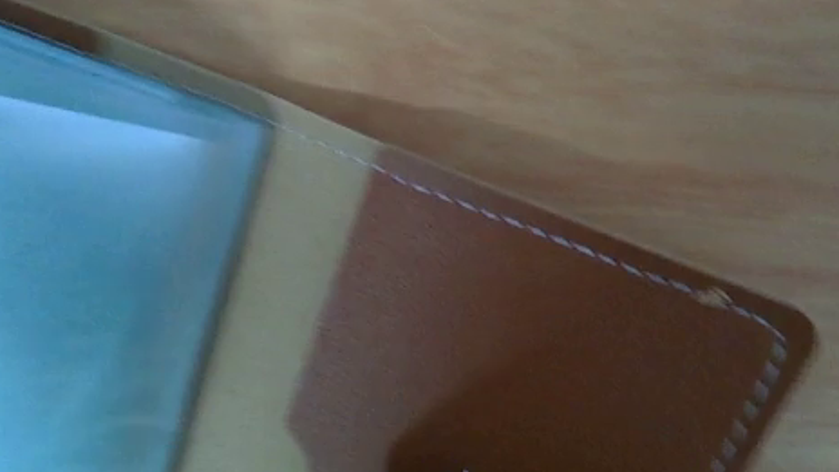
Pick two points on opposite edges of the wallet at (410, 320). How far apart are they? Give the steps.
Physical span ≈ 10.7 cm
Edges: (15, 320), (805, 320)
Span in the image = 805 - 15 = 790 px
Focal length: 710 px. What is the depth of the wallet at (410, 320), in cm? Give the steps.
Distance from the camera = focal length * physical span / span in the image = 710 * 10.7 / 790 = 9.6 cm
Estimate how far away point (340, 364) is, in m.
0.10
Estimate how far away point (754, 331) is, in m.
0.10
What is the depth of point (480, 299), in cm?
9.9
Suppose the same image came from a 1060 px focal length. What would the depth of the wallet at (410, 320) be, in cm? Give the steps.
Distance from the camera = focal length * physical span / span in the image = 1060 * 10.7 / 790 = 14.4 cm
